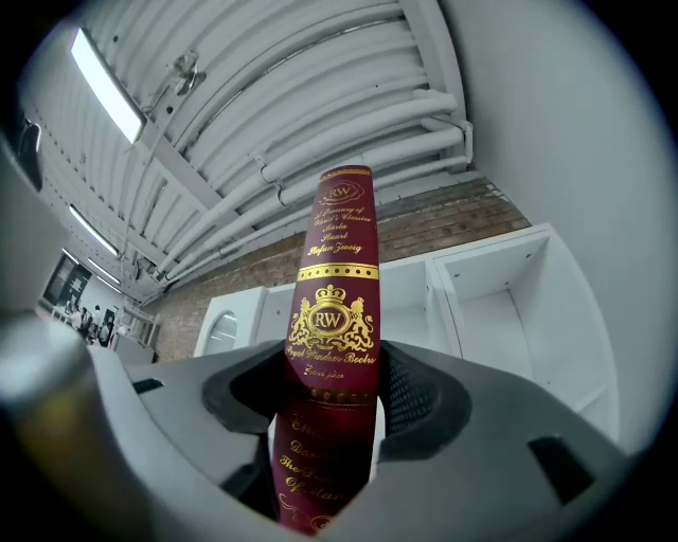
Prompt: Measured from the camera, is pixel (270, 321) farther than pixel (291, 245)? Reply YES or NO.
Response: NO

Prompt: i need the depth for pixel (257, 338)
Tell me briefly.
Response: It's roughly 0.343 m from the lens.

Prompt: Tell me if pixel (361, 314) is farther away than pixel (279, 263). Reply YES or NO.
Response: NO

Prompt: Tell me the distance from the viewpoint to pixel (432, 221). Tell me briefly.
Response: Pixel (432, 221) sits about 0.672 m away.

